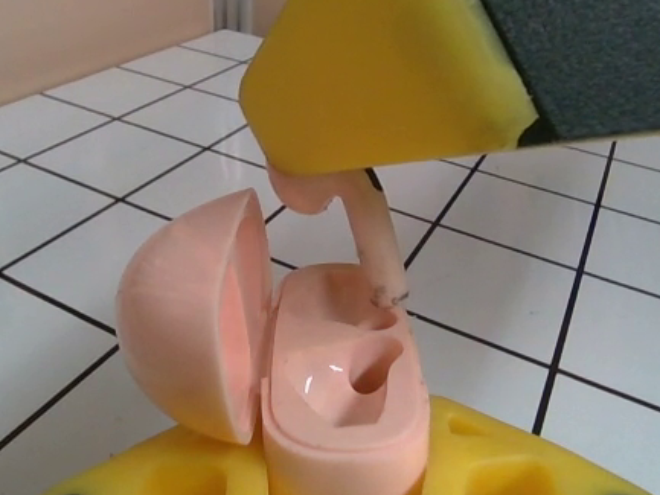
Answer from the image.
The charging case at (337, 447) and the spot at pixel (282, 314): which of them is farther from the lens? The spot at pixel (282, 314)
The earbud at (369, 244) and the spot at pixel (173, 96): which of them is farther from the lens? The spot at pixel (173, 96)
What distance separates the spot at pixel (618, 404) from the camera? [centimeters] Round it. Approx. 31 cm
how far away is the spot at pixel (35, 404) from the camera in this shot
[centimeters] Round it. Approx. 28 cm
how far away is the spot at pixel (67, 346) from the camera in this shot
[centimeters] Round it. Approx. 31 cm
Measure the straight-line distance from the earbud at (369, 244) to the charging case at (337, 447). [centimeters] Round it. Approx. 3 cm
